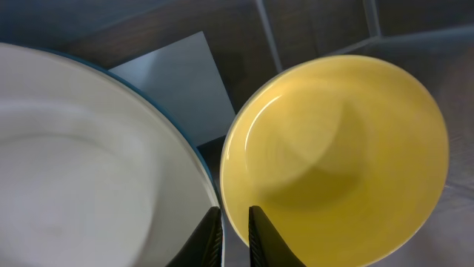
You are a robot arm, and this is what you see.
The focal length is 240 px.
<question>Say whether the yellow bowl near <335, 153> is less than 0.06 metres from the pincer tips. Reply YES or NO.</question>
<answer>NO</answer>
